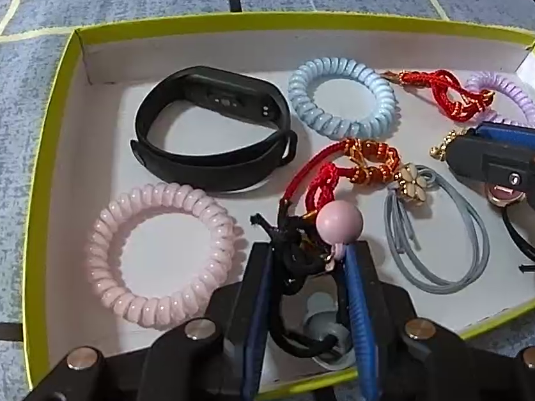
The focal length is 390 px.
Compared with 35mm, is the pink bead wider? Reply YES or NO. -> NO
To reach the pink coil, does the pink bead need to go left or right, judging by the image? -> left
